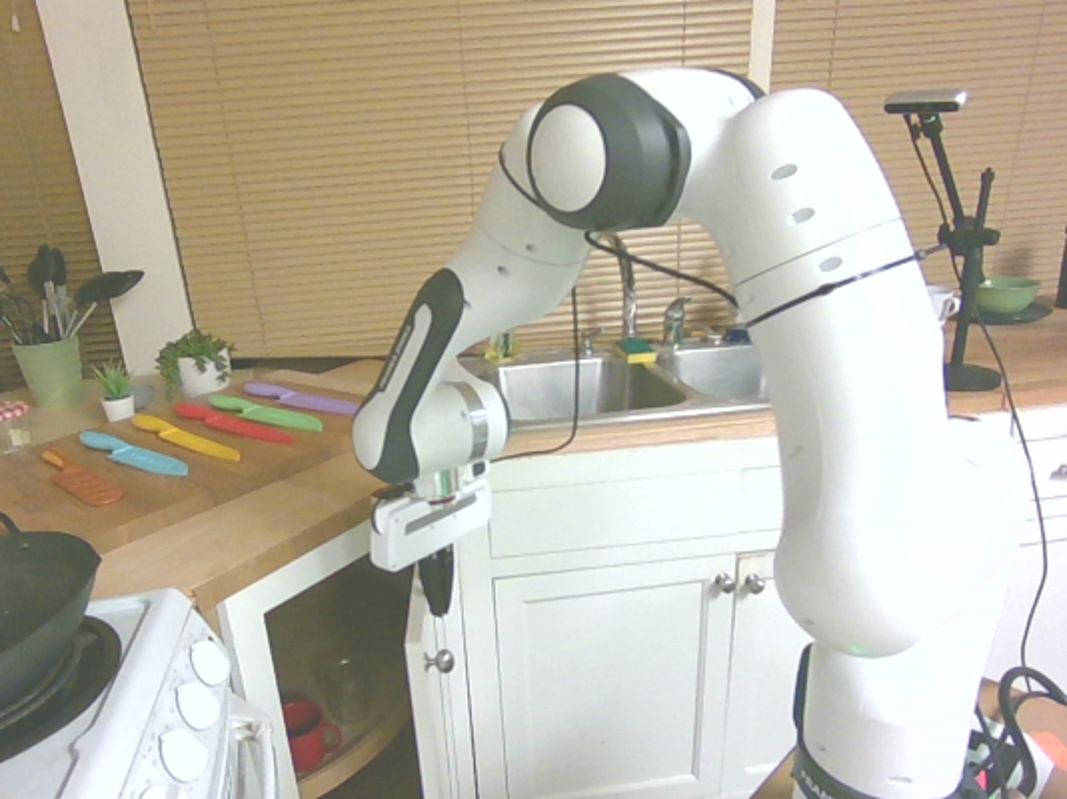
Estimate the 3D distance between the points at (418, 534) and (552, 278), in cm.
39.4
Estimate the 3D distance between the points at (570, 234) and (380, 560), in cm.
45.7
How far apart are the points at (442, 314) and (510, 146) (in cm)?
15.5
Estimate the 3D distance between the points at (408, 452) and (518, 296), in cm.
20.5
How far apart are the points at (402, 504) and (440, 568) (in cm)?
12.2
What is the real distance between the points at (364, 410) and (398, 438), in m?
0.059
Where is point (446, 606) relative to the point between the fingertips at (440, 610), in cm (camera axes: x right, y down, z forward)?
0.8, -0.7, -0.8
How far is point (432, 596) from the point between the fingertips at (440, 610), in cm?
2.9
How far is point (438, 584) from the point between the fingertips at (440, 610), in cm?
4.7
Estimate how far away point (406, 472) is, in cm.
83.5
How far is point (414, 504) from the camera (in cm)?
96.7
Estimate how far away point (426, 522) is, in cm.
99.0
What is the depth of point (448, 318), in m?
0.726
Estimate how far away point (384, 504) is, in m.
0.947
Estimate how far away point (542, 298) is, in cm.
72.6
